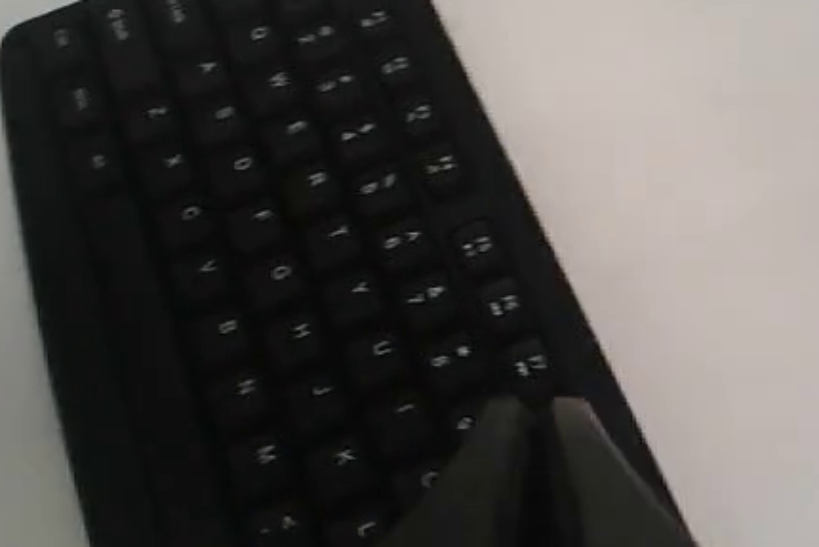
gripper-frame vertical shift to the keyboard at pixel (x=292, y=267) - Down 0.023 m.
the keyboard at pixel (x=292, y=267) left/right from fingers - Left 0.065 m.
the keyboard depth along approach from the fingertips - 0.149 m.
